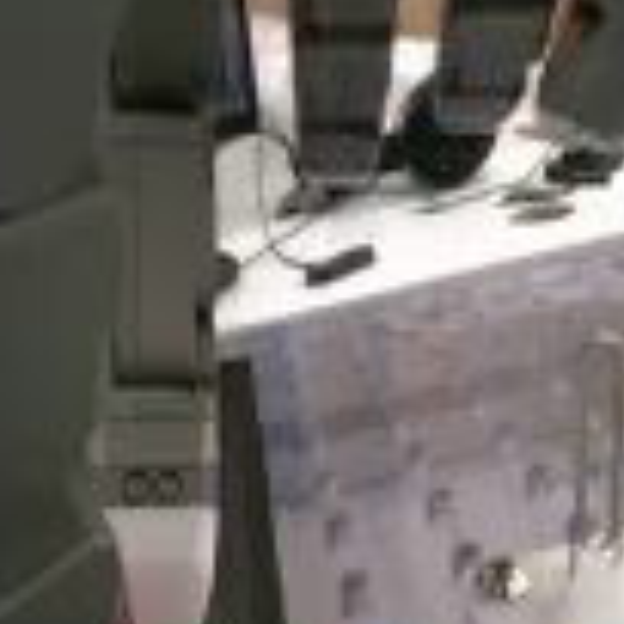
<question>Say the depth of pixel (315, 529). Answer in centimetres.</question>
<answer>Depth: 20.2 cm.</answer>
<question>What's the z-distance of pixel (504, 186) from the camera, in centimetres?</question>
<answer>It's 89.2 cm away.</answer>
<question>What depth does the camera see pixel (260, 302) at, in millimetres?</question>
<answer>Maybe 691 mm.</answer>
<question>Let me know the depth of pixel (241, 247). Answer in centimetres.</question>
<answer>Its depth is about 90.2 cm.</answer>
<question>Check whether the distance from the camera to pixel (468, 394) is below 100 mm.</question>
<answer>nope</answer>
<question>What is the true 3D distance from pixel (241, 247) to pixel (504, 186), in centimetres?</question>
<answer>28.0 cm or so.</answer>
